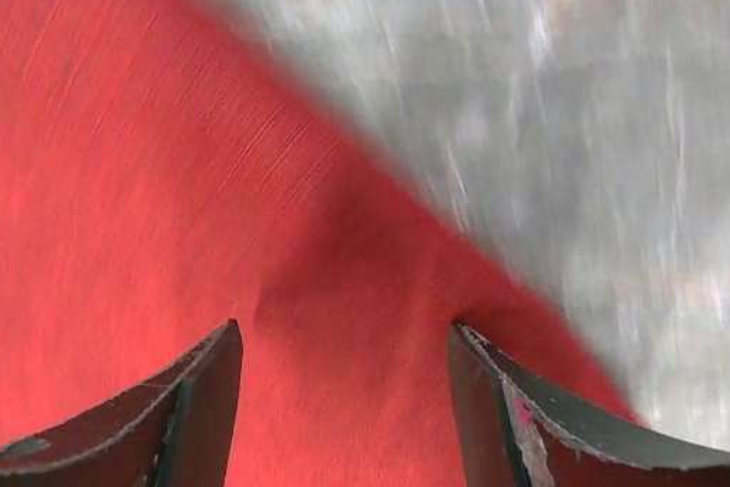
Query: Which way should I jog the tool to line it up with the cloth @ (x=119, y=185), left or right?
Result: left
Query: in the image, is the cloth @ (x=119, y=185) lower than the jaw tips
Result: no
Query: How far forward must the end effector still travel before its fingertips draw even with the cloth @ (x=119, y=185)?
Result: 1.6 inches
